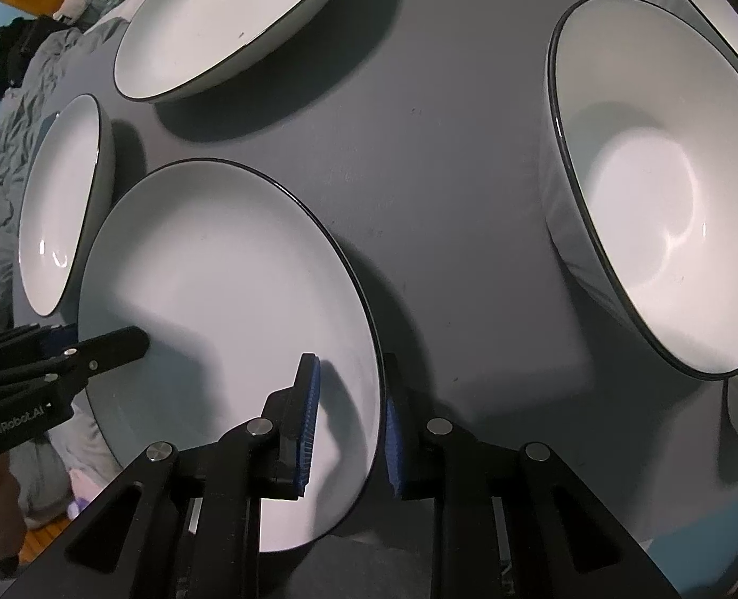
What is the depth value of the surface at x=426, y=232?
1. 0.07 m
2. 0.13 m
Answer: 2
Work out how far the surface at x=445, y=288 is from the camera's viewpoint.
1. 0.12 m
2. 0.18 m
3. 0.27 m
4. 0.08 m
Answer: 1
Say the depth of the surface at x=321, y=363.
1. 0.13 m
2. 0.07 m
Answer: 1
